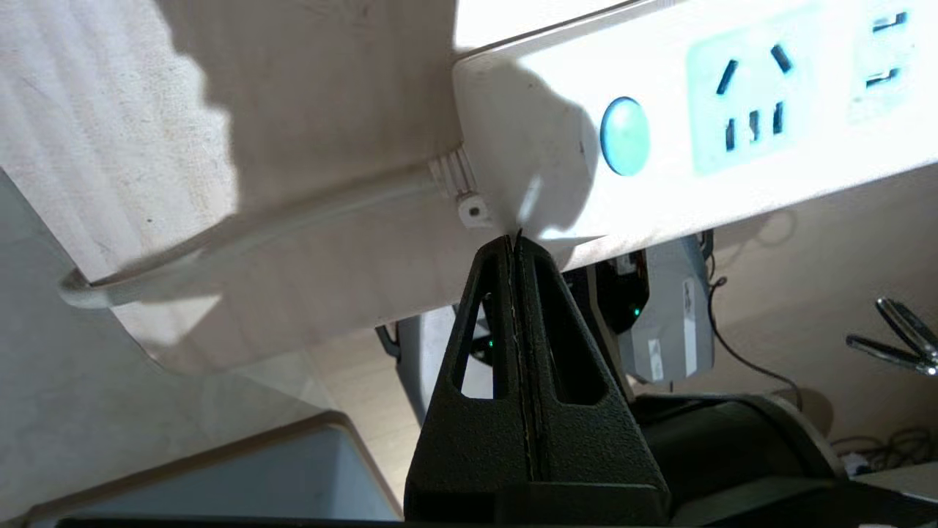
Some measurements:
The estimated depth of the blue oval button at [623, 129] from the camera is 12.1 cm.
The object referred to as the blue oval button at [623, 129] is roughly 2.0 cm long.
